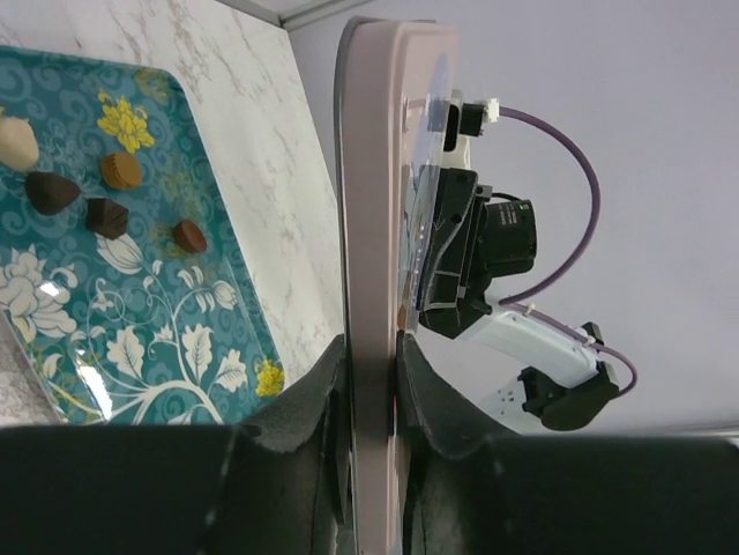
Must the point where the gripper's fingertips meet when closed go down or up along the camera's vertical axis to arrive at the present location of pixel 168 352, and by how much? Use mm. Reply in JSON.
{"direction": "down", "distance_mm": 47}

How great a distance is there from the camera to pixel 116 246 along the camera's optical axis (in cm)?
37.2

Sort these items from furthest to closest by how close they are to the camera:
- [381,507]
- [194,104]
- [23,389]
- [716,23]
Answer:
[716,23], [194,104], [23,389], [381,507]

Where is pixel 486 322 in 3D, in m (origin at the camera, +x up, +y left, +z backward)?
(-0.045, -0.116, -0.479)

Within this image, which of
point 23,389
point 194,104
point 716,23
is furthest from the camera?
point 716,23

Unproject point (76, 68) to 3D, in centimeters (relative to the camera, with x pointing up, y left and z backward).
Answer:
(17.1, 24.4, -36.4)

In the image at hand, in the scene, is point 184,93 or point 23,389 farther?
point 184,93

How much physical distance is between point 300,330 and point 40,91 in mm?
422

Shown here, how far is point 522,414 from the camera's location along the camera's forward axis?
611 millimetres

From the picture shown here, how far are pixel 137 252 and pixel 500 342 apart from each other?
0.376 meters

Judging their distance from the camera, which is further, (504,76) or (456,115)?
(504,76)

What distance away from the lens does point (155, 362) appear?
38.9 cm

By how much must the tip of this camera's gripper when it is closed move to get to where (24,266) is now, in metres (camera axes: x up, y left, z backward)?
(0.027, 0.233, -0.149)

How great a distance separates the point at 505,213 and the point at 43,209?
1.190ft

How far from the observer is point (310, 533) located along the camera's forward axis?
6.2 centimetres

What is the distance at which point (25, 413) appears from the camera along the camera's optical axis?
287 millimetres

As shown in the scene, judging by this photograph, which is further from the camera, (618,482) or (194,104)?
(194,104)

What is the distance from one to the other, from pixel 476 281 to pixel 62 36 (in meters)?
0.414

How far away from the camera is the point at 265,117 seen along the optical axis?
683 mm

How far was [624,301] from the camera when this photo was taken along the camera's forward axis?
852 mm

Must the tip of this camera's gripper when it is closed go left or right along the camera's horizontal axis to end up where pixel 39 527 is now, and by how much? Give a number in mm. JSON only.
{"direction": "left", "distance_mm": 21}

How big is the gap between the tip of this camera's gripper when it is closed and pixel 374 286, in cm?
4.7

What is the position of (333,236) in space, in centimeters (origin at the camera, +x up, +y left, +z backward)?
(8.2, 8.3, -86.7)

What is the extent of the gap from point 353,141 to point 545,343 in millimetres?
472

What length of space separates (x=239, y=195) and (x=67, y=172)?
24.3 cm

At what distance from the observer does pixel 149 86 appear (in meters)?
0.447

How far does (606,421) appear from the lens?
0.926m
